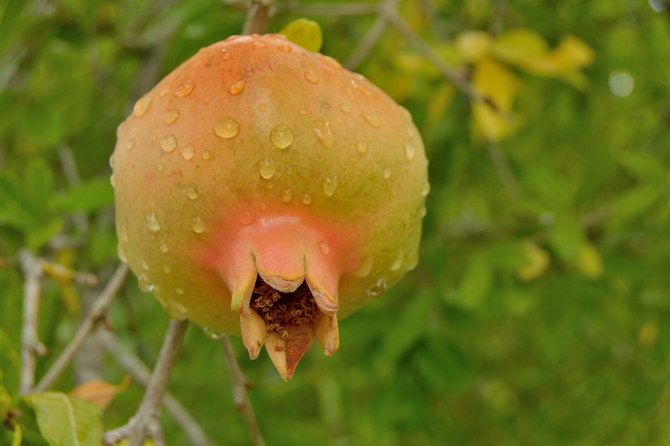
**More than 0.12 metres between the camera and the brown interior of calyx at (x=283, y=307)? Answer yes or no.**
Yes.

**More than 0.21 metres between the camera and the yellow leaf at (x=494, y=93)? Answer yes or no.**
Yes.

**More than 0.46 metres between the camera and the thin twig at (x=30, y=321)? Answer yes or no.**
No.

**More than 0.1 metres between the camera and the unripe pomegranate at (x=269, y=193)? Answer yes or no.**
Yes.

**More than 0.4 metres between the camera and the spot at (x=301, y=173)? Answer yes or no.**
No.

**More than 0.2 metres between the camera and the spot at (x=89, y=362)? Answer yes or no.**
Yes.

